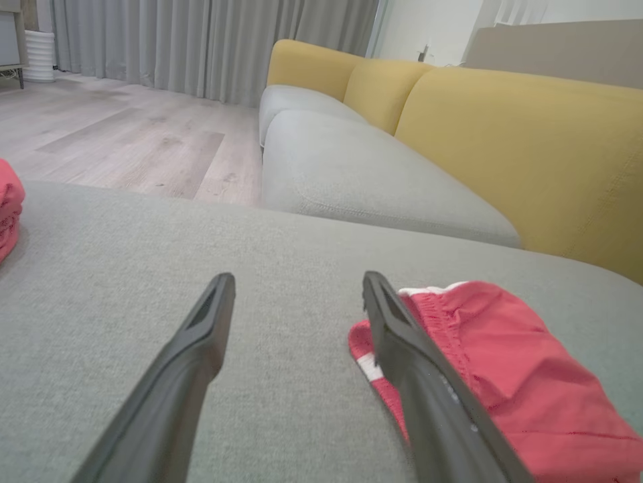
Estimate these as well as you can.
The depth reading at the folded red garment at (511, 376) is 20.6 cm.
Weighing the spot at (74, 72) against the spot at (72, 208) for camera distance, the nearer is the spot at (72, 208).
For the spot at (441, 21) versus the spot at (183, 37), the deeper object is the spot at (183, 37).
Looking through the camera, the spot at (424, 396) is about 6.7 cm away.
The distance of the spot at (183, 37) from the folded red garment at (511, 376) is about 381.2 cm.
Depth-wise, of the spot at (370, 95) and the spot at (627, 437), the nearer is the spot at (627, 437).
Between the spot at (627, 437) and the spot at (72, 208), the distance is 50.9 cm.
